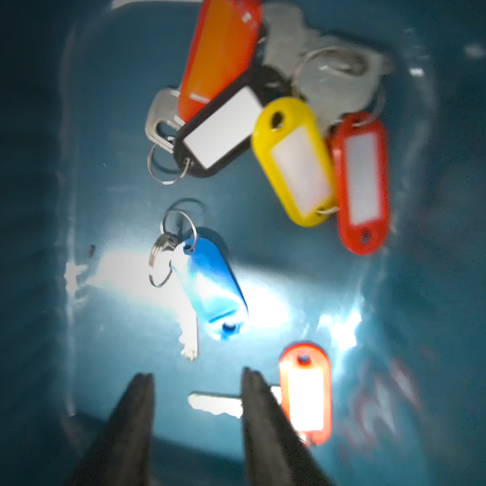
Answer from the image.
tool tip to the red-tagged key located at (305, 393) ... 0.067 m
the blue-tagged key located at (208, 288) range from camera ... 0.130 m
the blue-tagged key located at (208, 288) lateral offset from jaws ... Right by 0.003 m
